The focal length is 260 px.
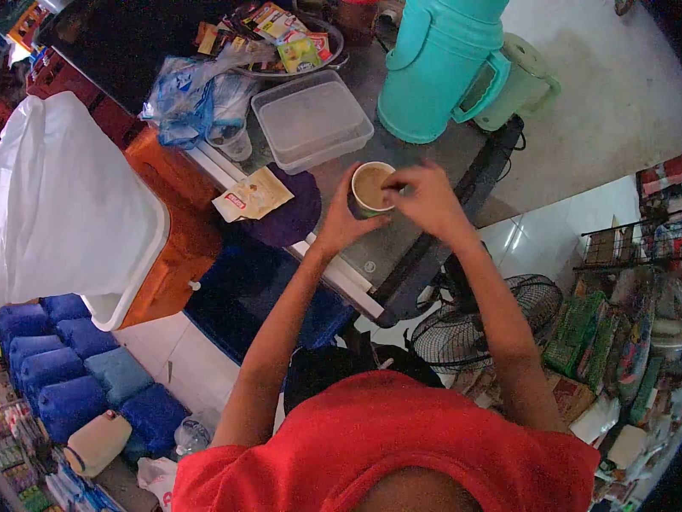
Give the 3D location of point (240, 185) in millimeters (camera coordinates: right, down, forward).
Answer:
(-179, -126, 434)

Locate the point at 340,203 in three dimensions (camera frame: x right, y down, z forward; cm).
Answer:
(0.0, -8.1, 39.9)

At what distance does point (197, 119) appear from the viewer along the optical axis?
0.423m

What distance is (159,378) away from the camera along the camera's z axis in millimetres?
1238

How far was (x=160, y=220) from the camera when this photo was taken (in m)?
0.449

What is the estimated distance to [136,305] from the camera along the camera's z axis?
0.461 m

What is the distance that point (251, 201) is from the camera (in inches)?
17.03

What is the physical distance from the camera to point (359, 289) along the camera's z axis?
1.488 feet

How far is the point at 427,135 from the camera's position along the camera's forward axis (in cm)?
48.7

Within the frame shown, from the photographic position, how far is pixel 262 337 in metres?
0.348

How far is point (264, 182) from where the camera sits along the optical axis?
1.472 ft

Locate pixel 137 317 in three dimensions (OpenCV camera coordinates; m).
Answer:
(-0.497, 0.153, 0.487)
